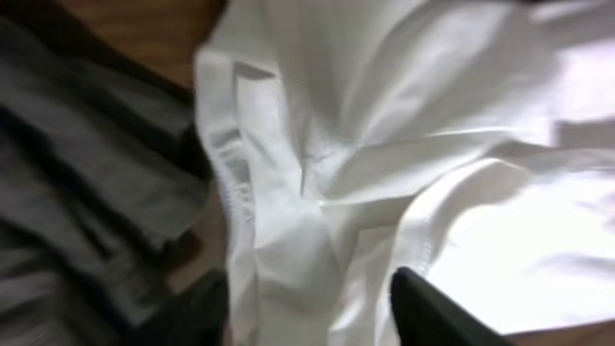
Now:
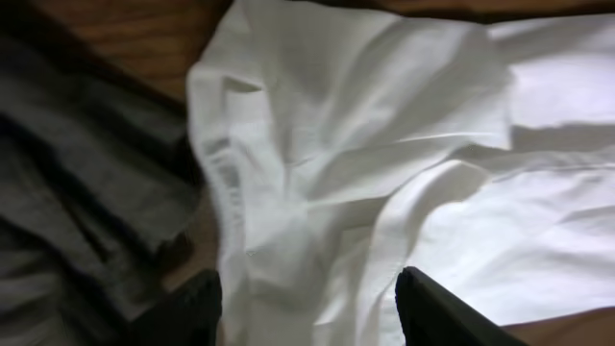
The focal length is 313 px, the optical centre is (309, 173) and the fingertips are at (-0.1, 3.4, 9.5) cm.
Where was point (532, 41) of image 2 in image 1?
[588, 23]
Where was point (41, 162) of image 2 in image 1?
[39, 155]
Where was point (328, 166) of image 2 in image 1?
[347, 163]
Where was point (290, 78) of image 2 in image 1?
[307, 65]
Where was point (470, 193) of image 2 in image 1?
[506, 195]
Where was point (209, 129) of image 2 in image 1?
[217, 119]
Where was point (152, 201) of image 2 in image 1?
[156, 197]
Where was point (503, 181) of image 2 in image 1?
[544, 182]
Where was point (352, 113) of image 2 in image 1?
[375, 104]
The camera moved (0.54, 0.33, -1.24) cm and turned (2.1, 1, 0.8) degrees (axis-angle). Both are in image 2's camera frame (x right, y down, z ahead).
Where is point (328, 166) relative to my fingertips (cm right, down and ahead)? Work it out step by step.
Same point in image 1: (347, 163)
Lens distortion: small
Without the rotation = (347, 163) rotated by (-2.1, -1, -0.8) degrees = (341, 174)
Parallax in x = 341 - 328 = 13 px
Pixels from centre = 341 - 309 = 32 px
Depth = (focal length * move right - pixels from centre * move ahead) / parallax = (313 * 0.54 - 32 * (-1.24)) / 13 = (169.02 - (-39.68)) / 13 = 208.7 / 13 = 16.1 cm
Right of the camera = (x - centre x) * depth / focal length = (328 - 309) * 16.1 / 313 = 1.0 cm
Down from the camera = (y - centre y) * depth / focal length = (166 - 173) * 16.1 / 313 = -0.4 cm
From the fingertips = (right, down, depth) - fingertips = (1.0, -0.4, 16.1) - (-0.1, 3.4, 9.5) = (1.1, -3.8, 6.6) cm
Between the fingers? no
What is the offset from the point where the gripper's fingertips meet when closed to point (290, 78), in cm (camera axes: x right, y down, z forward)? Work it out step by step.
Same point in image 1: (307, 65)
Lens distortion: small
Without the rotation = (307, 65) rotated by (-2.1, -1, -0.8) degrees = (300, 78)
Parallax in x = 300 - 290 = 10 px
Pixels from centre = 300 - 309 = -9 px
Depth = (focal length * move right - pixels from centre * move ahead) / parallax = (313 * 0.54 - (-9) * (-1.24)) / 10 = (169.02 - 11.16) / 10 = 157.86 / 10 = 15.8 cm
Right of the camera = (x - centre x) * depth / focal length = (290 - 309) * 15.8 / 313 = -1.0 cm
Down from the camera = (y - centre y) * depth / focal length = (78 - 173) * 15.8 / 313 = -4.8 cm
From the fingertips = (right, down, depth) - fingertips = (-1.0, -4.8, 15.8) - (-0.1, 3.4, 9.5) = (-0.9, -8.2, 6.3) cm
Between the fingers? no
